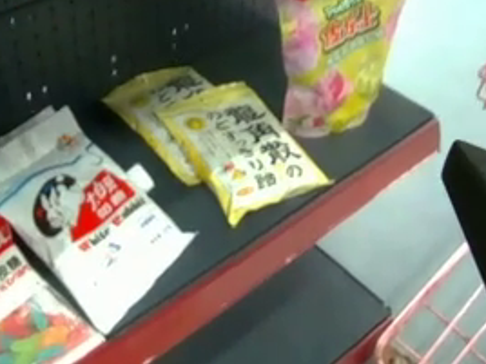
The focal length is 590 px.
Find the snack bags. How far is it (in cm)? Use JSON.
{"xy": [77, 210], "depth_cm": 58.3}
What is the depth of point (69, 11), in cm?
66.3
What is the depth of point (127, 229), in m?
0.582
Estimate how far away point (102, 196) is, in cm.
59.6
